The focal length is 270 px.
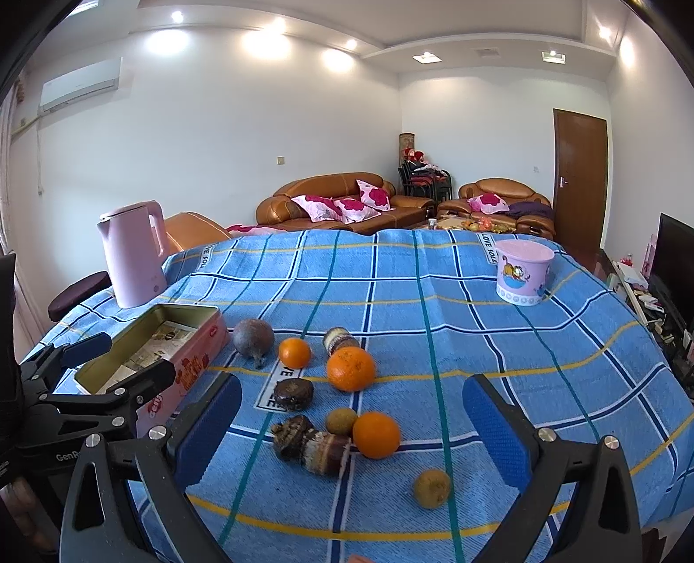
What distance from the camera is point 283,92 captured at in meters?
2.436

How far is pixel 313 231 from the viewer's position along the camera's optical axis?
56.2 centimetres

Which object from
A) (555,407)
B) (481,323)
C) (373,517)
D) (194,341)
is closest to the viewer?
(373,517)

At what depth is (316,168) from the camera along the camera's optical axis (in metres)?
3.077

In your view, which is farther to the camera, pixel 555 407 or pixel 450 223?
pixel 450 223

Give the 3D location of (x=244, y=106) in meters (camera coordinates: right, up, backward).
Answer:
(-1.045, 1.815, -2.187)

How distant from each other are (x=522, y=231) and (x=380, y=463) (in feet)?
9.812

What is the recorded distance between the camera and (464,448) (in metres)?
0.167

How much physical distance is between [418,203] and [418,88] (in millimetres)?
2327

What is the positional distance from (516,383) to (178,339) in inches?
17.40

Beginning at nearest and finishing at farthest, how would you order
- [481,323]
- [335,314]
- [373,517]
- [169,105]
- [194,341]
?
[373,517] → [194,341] → [481,323] → [335,314] → [169,105]

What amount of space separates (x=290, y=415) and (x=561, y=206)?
170.99 inches

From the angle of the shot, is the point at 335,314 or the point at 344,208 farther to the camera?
the point at 344,208

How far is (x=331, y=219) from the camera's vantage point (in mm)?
2430

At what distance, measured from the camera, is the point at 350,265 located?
0.496 metres

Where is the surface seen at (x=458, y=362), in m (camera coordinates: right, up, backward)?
(0.118, -0.084, -0.256)

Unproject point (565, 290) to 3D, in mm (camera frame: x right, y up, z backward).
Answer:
(348, -8, -324)

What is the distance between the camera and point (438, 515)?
0.121m

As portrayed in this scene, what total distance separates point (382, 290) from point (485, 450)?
30.0cm

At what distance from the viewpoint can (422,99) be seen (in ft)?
12.034

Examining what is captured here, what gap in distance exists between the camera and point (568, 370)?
8.54 inches

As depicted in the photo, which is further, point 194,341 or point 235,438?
point 194,341

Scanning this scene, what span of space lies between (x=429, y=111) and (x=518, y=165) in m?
1.694
